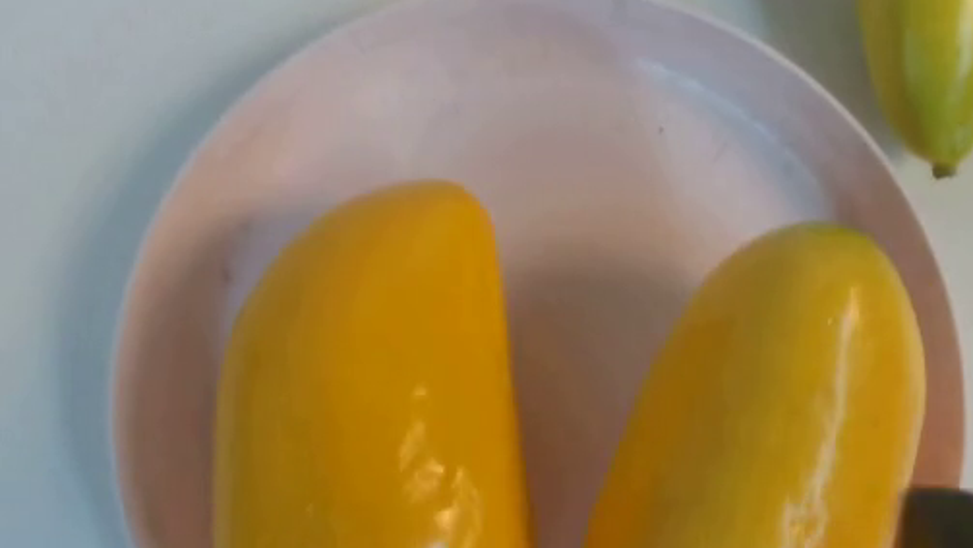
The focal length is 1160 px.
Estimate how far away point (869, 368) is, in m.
0.21
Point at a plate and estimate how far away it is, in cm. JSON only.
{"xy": [633, 138], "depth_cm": 27.8}
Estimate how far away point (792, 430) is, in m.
0.21
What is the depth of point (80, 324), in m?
0.29
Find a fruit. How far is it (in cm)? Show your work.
Pixel: (372, 506)
Edge pixels: (215, 498), (520, 464)
Span in the image = √((520 - 215)² + (498 - 464)²) = 307 px
Physical span ≈ 5.9 cm
Depth = focal length · physical span / span in the image = 1160 · 5.9 / 307 = 22.3 cm
